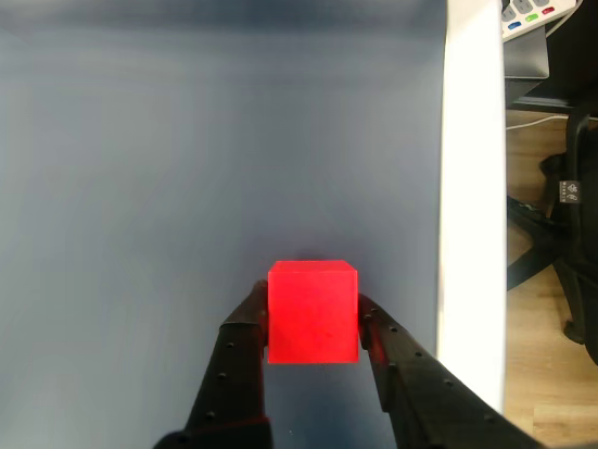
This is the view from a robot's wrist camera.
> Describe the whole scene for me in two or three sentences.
A black two-fingered gripper has a bright red block between its fingers, above a smooth blue-grey surface with a white edge on the right. Beyond that edge there is a light wood floor with some black equipment or furniture on it. Part of a white item with small coloured keys shows in the top right corner.
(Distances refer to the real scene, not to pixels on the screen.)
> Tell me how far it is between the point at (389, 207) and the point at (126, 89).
Approx. 184 mm
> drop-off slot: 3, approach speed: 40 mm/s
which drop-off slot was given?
slot 3
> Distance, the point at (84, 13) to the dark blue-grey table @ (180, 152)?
Approx. 118 mm
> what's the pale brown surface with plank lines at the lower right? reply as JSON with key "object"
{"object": "wood floor"}
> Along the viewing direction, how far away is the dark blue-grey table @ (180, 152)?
Approx. 169 mm
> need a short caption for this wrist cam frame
Gripper holding a red block
